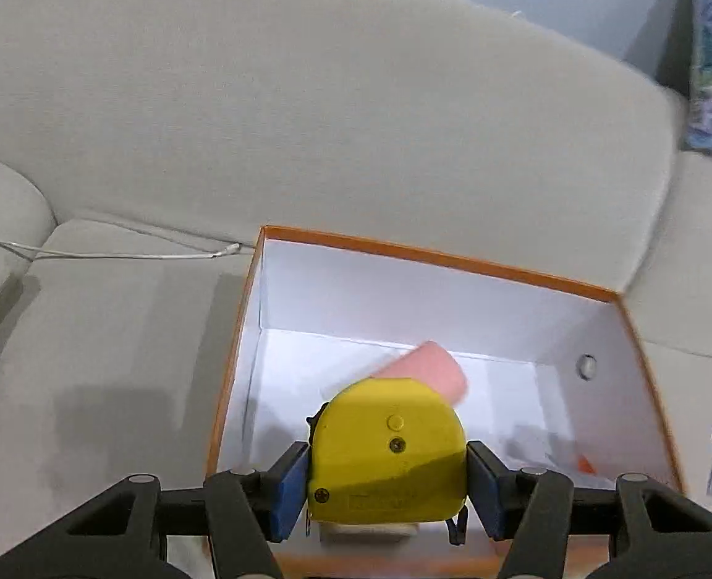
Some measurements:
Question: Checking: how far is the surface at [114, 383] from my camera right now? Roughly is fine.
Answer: 352 millimetres

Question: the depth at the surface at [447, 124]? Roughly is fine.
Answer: 438 millimetres

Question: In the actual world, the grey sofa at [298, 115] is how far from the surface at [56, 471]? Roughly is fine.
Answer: 387 millimetres

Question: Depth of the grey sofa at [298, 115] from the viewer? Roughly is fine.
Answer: 437 millimetres

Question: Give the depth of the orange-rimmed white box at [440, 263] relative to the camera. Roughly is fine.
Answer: 328 millimetres

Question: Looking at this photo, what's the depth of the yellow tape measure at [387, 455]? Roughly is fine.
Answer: 140 millimetres

